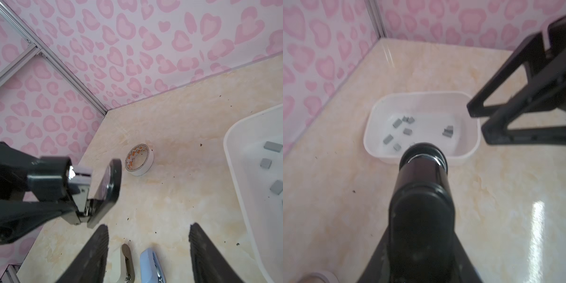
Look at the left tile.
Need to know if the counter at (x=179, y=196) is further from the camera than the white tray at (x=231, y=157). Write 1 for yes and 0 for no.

1

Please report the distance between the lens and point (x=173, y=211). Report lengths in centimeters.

It's roughly 33.3 cm from the lens.

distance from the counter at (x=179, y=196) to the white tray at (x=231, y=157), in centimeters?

Approximately 13.9 cm.

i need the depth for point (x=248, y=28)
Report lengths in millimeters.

404 mm or so.

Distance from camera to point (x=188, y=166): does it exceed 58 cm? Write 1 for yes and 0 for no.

0

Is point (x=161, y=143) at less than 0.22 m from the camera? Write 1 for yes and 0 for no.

0

